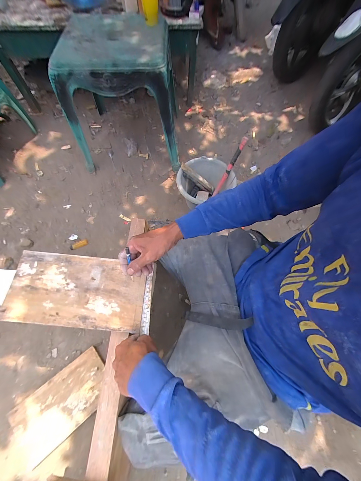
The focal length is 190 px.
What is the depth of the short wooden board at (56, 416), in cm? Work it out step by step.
Edges: (13, 447), (103, 363)
Real size ≈ 40.5 cm
Size in the image = √((103 − 13)² + (447 − 363)²) = 123 px
Depth = focal length × real size ÷ size in the image = 190 × 40.5 ÷ 123 = 62.6 cm
